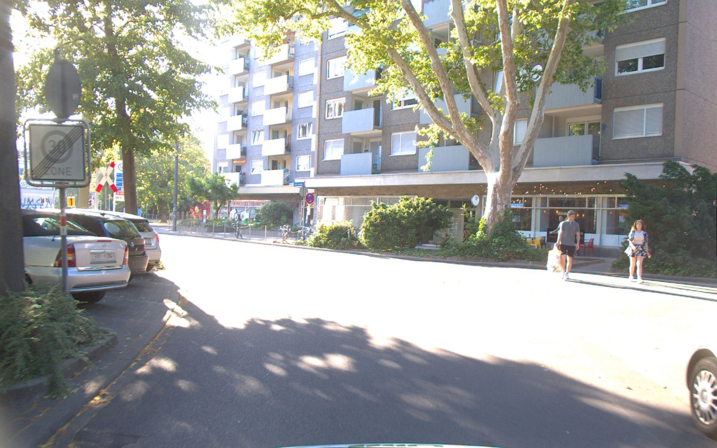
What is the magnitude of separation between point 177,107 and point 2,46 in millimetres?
12293

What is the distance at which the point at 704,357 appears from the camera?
4.98 meters

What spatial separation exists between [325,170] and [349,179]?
458cm

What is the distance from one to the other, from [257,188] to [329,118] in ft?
52.8

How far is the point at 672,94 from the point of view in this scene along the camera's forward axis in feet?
86.1

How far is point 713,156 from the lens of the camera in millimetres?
28529

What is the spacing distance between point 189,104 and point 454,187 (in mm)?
20390

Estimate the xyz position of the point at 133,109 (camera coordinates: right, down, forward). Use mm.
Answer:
(-6738, -3083, 17604)

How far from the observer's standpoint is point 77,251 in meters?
8.48

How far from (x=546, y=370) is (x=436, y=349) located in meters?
1.41

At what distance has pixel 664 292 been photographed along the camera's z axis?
45.7 feet

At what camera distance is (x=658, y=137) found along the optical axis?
26625 millimetres

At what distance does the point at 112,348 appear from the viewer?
667cm

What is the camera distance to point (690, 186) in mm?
20246

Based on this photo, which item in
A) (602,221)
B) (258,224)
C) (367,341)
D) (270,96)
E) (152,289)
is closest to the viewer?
(367,341)

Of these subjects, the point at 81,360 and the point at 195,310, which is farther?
the point at 195,310

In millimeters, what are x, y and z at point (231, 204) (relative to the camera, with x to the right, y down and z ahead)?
(-13937, -1572, 63152)

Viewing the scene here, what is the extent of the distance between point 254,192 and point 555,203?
34.0 meters

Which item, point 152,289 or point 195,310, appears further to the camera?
point 152,289

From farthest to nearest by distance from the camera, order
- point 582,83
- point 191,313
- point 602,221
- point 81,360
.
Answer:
point 602,221 > point 582,83 > point 191,313 > point 81,360

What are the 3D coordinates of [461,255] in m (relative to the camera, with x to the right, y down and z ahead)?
(3.83, 1.31, 23.90)

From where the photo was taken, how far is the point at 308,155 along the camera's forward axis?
54.0 m

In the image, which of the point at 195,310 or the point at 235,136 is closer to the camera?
the point at 195,310
